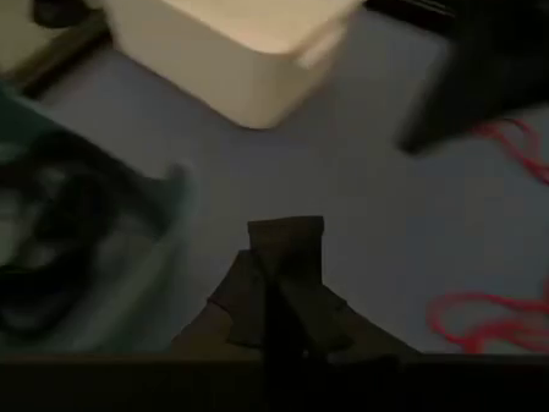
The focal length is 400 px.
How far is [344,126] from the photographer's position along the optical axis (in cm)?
34.6

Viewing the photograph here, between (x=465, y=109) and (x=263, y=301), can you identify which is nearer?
(x=263, y=301)

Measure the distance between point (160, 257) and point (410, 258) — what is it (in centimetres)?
18.3

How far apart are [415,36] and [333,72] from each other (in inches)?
4.75

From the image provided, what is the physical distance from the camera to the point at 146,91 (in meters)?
0.34

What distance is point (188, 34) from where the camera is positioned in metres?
0.28

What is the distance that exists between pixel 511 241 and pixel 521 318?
59 millimetres

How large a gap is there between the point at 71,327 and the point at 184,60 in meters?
0.21

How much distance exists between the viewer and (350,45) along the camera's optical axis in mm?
412

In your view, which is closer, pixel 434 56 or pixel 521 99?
pixel 521 99

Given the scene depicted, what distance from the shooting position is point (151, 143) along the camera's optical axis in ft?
1.00

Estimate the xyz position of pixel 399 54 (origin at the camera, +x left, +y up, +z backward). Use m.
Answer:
(-0.125, 0.154, -0.414)

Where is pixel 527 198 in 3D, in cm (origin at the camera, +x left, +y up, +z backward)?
(-19.7, 0.6, -33.0)

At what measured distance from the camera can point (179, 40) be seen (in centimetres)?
29.4

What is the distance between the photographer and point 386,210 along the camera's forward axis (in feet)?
1.00

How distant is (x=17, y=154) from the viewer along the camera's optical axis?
0.27 meters

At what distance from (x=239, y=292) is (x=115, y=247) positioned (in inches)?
7.72

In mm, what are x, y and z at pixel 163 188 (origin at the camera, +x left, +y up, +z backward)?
(64, 10, -223)

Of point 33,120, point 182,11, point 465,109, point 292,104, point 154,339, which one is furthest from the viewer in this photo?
point 292,104

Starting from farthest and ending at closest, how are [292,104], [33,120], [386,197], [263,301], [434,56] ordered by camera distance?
[434,56] > [292,104] > [386,197] > [33,120] > [263,301]

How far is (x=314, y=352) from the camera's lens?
0.215 ft

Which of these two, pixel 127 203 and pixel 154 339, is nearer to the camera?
pixel 154 339

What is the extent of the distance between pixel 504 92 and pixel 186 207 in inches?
5.68
